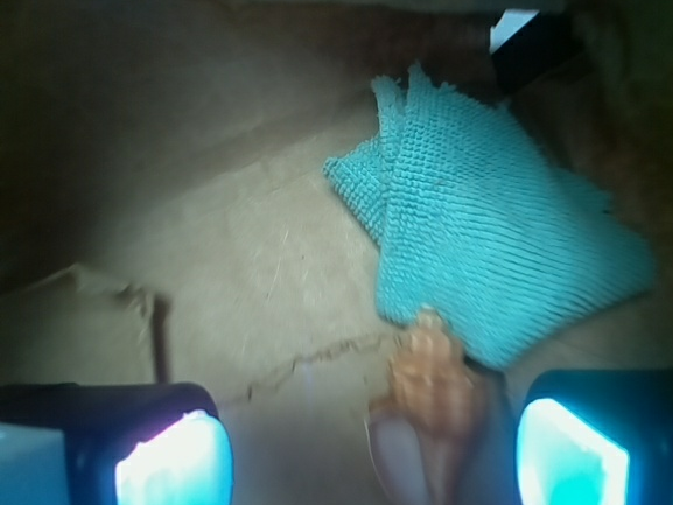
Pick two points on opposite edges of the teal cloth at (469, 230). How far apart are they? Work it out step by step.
Real size ~ 6.9 cm
Opposite edges: (390, 320), (540, 150)
Size in the image = sqrt((540 - 390)**2 + (320 - 150)**2) = 227 px
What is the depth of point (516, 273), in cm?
10.3
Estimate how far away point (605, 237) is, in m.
0.110
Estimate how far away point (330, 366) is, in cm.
12.3
